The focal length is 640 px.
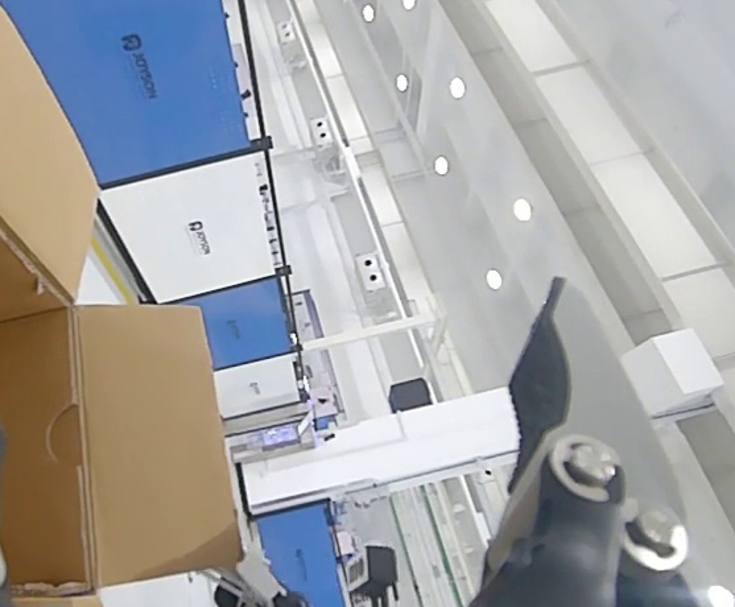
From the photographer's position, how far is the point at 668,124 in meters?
5.527

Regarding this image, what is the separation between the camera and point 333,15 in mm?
7790

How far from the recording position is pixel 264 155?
3.321 metres

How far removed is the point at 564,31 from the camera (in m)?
5.968

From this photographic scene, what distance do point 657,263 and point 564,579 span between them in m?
5.721

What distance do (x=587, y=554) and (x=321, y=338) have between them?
699.3 centimetres

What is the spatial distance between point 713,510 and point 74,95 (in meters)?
5.696

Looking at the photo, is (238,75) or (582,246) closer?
(238,75)

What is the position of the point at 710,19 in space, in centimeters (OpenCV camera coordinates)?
(251.0, -210.0, 495.2)

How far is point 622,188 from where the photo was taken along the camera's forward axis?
5532mm

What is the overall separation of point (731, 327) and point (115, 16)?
4869 millimetres

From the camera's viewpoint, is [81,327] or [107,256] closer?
[81,327]

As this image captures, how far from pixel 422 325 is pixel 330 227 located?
1.513m

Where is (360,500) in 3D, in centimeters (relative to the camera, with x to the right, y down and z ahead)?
(-7.8, 200.4, 669.9)

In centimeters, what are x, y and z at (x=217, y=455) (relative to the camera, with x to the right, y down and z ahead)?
(-11.6, 12.0, 49.3)

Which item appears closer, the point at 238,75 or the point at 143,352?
the point at 143,352

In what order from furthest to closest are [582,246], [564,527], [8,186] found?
[582,246] > [8,186] > [564,527]

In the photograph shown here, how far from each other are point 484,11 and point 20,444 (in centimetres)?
645.7

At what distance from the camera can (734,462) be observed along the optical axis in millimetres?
5418

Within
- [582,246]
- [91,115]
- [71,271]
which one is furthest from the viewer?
[582,246]

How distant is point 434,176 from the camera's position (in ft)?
25.167

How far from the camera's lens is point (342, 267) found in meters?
7.313

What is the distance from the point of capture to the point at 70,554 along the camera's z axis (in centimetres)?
43.3
